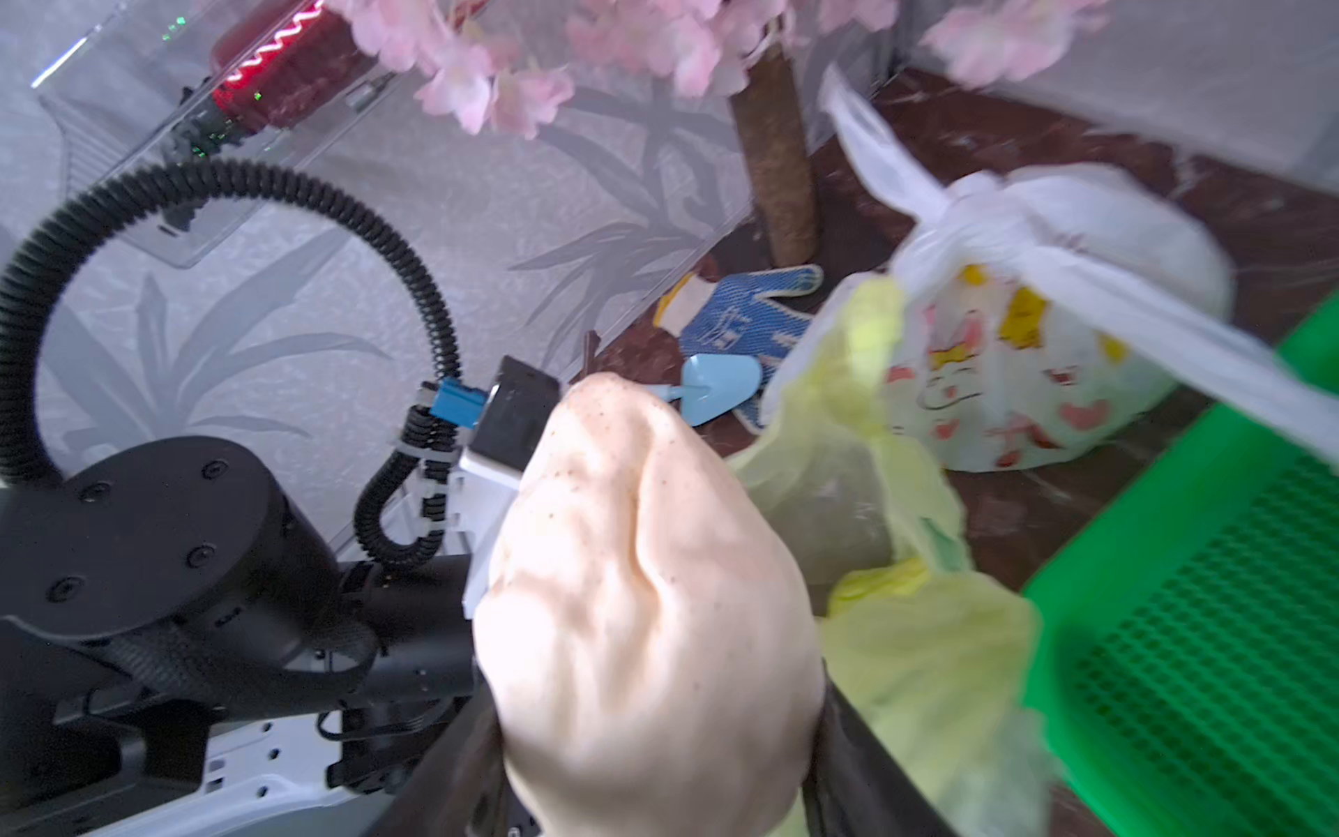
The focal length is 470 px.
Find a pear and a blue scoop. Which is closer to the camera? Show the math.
Pear: at (646, 580), depth ≈ 7.9 cm
Blue scoop: at (716, 385), depth ≈ 46.9 cm
Comparison: 7.9 < 46.9
Closer: pear
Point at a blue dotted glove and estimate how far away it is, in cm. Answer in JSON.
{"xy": [740, 319], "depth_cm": 49.4}
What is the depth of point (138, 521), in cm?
13.2
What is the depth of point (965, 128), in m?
0.48
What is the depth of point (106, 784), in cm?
14.9
